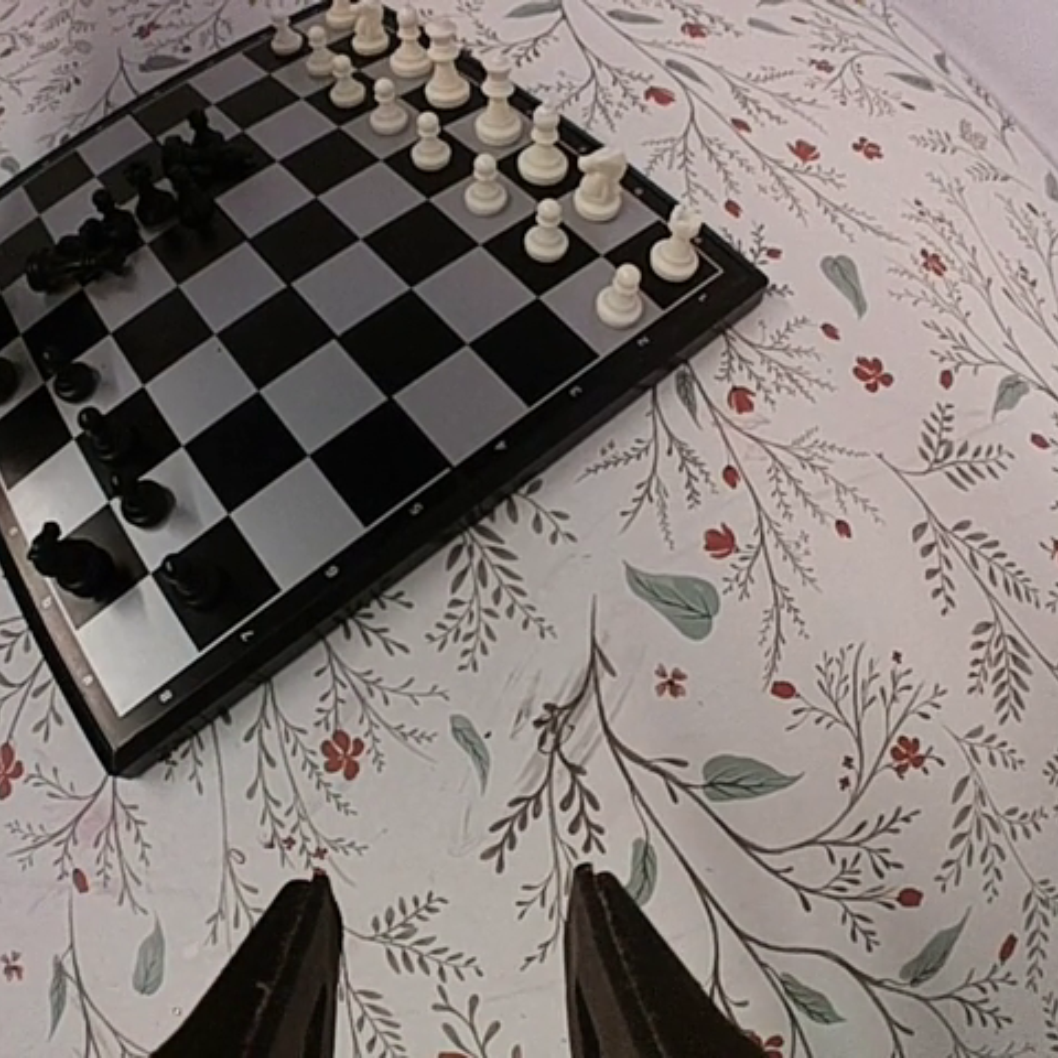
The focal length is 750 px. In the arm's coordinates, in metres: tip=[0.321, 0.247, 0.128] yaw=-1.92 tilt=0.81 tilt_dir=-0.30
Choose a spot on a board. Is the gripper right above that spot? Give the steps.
Board: at (349, 369)
Where the gripper would land: (467, 852)
Gap right in the picture ≈ -0.035 m
Gap up in the picture ≈ 0.153 m
Picture right, in the arm's axes = (cos(yaw), sin(yaw)) = (cos(-1.92), sin(-1.92)) = (-0.342, -0.940)
Picture up, in the arm's axes = (-sin(yaw), cos(yaw)) = (0.940, -0.342)
Move = gap right × picture right + gap up × picture up = -0.035 × (-0.342, -0.940) + 0.153 × (0.940, -0.342) = (0.156, -0.019) m
Target = tip + move = (0.321, 0.247) + (0.156, -0.019) = (0.477, 0.228) m
Distance to move = √(0.156² + (-0.019)²) = 0.157 m
Lined up (within 0.02 m)? 0.157 ≥ 0.02, so no
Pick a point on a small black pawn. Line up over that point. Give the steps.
Small black pawn: at (148, 501)
Where the gripper would land: (467, 852)
Gap right in the picture ≈ -0.098 m
Gap up in the picture ≈ 0.107 m
Picture right, in the arm's axes = (cos(yaw), sin(yaw)) = (cos(-1.92), sin(-1.92)) = (-0.342, -0.940)
Picture up, in the arm's axes = (-sin(yaw), cos(yaw)) = (0.940, -0.342)
Move = gap right × picture right + gap up × picture up = -0.098 × (-0.342, -0.940) + 0.107 × (0.940, -0.342) = (0.134, 0.056) m
Target = tip + move = (0.321, 0.247) + (0.134, 0.056) = (0.455, 0.303) m
Distance to move = √(0.134² + 0.056²) = 0.145 m
Lined up before the move (within 0.02 m)? 0.145 ≥ 0.02, so no
